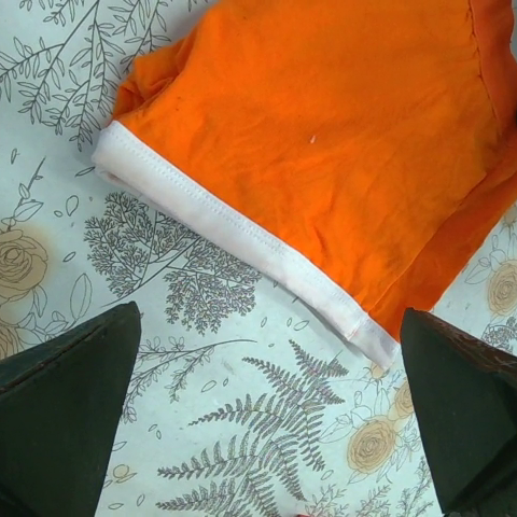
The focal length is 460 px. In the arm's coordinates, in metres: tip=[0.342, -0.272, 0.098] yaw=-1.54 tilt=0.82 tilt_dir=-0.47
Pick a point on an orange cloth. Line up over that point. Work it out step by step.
Orange cloth: pixel (326, 107)
Spot straight below the gripper: (192, 274)
Offset right in the picture ≈ 0.062 m
Offset up in the picture ≈ 0.079 m
Picture right, in the arm's axes = (cos(yaw), sin(yaw)) = (cos(-1.54), sin(-1.54)) = (0.031, -1.000)
Picture up, in the arm's axes = (-sin(yaw), cos(yaw)) = (1.000, 0.031)
Move = offset right × picture right + offset up × picture up = 0.062 × (0.031, -1.000) + 0.079 × (1.000, 0.031) = (0.081, -0.060) m
Target = tip + move = (0.342, -0.272) + (0.081, -0.060) = (0.423, -0.332) m
Length of the move = √(0.081² + (-0.060)²) = 0.101 m
Lined up already (within 0.02 m)? 0.101 ≥ 0.02, so no
